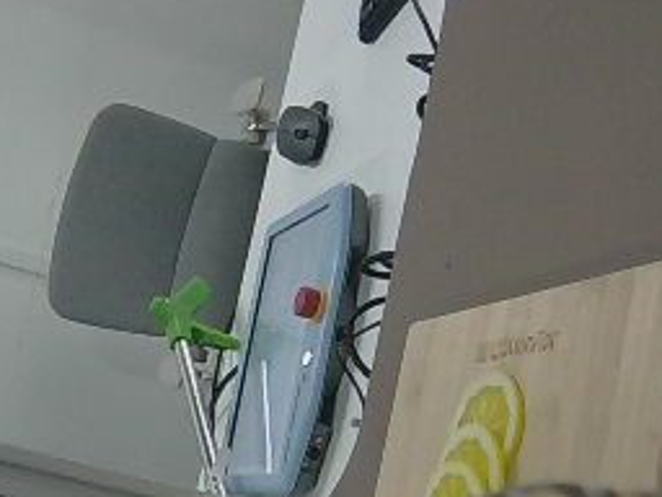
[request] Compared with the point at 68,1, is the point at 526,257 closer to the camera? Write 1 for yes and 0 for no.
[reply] 1
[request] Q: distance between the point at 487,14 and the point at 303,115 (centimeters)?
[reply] 60 cm
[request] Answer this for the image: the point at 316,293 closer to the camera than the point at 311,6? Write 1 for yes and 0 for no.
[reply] 1
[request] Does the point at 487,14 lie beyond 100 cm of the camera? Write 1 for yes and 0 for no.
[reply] 0
